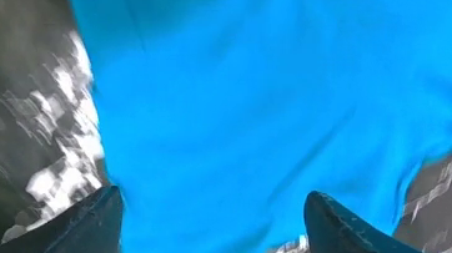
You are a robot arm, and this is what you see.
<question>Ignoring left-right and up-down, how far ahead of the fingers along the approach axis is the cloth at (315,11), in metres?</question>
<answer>0.084</answer>
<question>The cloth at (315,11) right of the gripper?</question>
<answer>Yes.</answer>
